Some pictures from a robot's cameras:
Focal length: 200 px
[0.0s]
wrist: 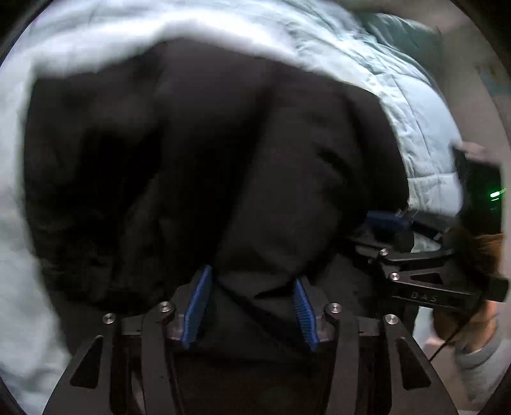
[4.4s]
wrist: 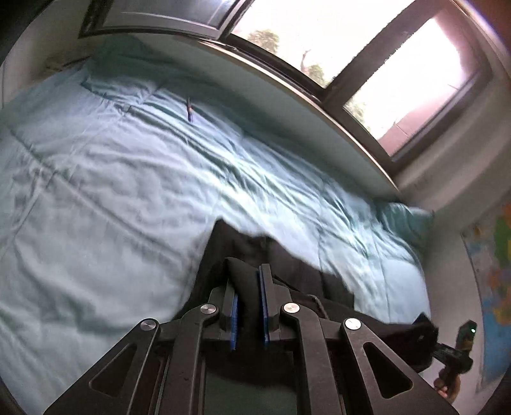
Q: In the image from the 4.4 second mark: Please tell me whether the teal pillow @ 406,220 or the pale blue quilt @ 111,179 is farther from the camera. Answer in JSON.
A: {"answer": "teal pillow"}
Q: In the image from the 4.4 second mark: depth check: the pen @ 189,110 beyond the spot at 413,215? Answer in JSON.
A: {"answer": false}
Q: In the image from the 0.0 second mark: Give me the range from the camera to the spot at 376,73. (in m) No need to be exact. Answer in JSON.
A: {"answer_m": 0.37}
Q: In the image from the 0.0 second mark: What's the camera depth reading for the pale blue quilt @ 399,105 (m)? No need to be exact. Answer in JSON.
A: {"answer_m": 0.35}
